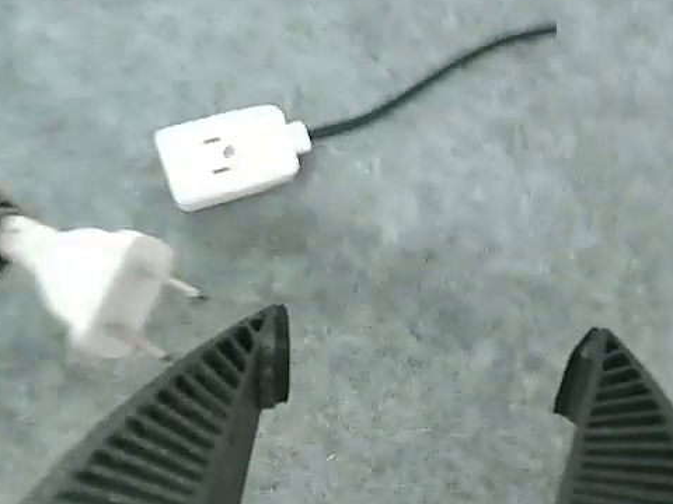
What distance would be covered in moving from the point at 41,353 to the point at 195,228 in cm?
7.4

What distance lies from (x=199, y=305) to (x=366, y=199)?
3.20 inches

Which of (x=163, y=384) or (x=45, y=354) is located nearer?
(x=163, y=384)

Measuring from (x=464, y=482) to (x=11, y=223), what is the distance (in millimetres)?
194

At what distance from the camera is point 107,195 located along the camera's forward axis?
0.824 feet

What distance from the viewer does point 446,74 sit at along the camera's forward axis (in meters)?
0.281

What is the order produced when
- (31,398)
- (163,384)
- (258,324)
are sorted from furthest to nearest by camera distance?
(31,398) → (258,324) → (163,384)

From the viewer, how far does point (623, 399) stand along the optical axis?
0.351 feet

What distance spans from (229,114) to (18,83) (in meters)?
0.088

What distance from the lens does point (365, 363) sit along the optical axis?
25.9cm

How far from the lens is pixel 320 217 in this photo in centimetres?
26.4

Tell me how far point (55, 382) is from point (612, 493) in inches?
8.22

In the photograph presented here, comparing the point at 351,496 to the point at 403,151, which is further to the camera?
the point at 403,151

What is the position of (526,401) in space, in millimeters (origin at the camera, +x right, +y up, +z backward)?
(78, -61, -269)

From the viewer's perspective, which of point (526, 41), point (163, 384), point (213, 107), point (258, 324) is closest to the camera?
point (163, 384)

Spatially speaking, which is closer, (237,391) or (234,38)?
(237,391)

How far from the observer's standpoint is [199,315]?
0.250 meters

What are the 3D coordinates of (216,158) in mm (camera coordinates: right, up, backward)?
(-46, 36, -240)

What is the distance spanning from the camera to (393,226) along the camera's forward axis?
0.268 meters

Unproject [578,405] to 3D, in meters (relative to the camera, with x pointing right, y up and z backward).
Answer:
(0.042, -0.027, -0.114)

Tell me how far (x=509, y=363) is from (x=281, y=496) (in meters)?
0.106

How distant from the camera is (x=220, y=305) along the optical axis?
0.827ft

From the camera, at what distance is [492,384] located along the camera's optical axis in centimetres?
26.7
